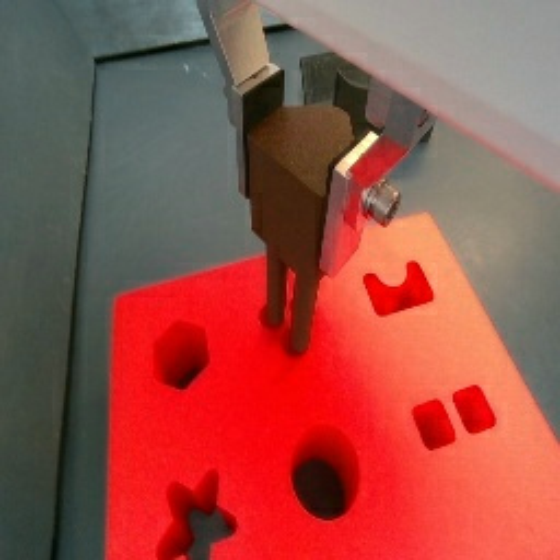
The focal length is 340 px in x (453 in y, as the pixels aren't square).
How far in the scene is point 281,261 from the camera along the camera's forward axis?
0.556 feet

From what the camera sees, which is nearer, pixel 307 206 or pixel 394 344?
pixel 307 206

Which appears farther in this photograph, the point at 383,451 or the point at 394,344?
the point at 394,344

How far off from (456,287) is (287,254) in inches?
5.42

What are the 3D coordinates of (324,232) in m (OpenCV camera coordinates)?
(0.019, -0.014, 0.127)

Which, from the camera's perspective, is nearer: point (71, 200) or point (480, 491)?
point (480, 491)

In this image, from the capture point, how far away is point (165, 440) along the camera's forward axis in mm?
182

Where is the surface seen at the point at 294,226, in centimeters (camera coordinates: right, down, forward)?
(0.8, -1.6, 13.5)

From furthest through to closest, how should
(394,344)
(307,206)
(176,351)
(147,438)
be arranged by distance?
(176,351) > (394,344) > (147,438) > (307,206)

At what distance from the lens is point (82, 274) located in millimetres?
297

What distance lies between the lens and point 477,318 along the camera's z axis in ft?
0.700

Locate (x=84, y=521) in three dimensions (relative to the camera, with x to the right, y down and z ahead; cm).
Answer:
(-11.7, 11.1, 20.9)

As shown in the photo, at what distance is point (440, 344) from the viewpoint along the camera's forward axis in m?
0.205

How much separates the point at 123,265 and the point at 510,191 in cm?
37.6

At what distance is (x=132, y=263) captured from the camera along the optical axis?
302 millimetres

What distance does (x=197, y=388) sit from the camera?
0.195 m

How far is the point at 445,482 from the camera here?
0.170m

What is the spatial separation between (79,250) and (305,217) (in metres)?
0.261

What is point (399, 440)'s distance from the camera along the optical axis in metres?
0.180

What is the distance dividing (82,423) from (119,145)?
0.238m

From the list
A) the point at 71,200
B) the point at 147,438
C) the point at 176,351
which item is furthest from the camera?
the point at 71,200

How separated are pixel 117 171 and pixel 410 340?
31.1 centimetres

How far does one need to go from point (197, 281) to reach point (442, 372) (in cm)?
15.7
